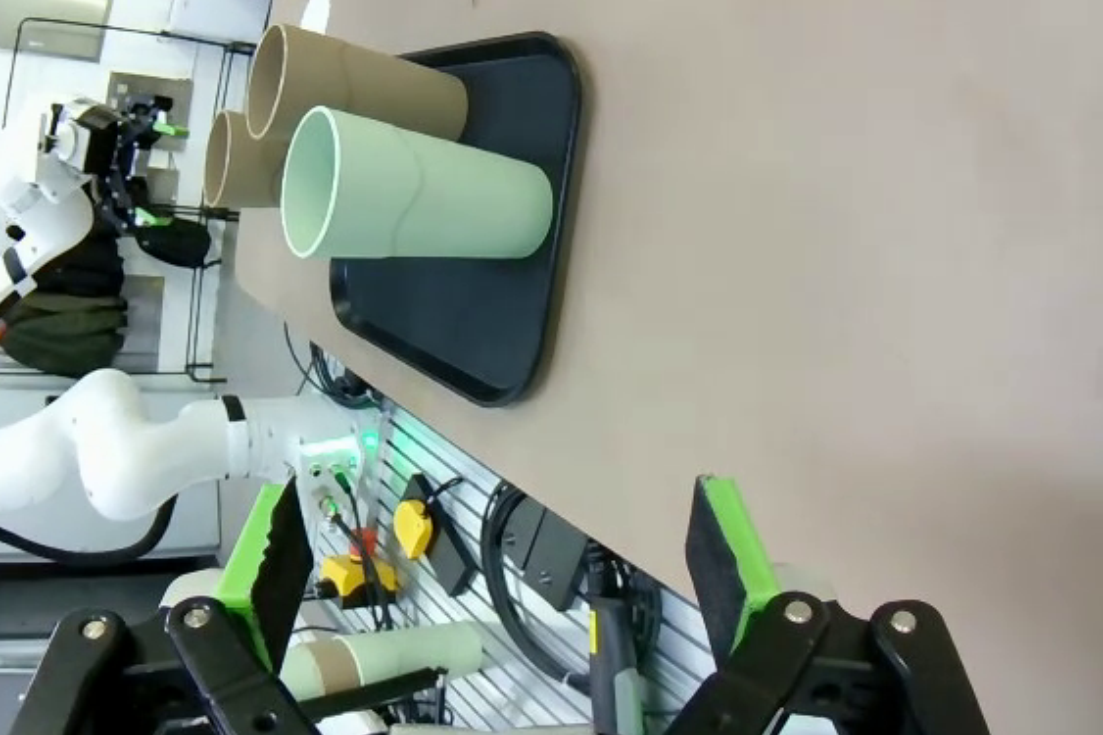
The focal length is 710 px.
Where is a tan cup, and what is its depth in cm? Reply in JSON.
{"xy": [304, 69], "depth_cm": 45.9}
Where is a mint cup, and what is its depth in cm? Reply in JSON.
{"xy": [373, 189], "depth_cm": 37.7}
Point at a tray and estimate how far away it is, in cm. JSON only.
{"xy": [465, 320], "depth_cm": 54.5}
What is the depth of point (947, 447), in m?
0.250
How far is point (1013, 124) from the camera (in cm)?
22.7
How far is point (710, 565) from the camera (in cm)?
12.1
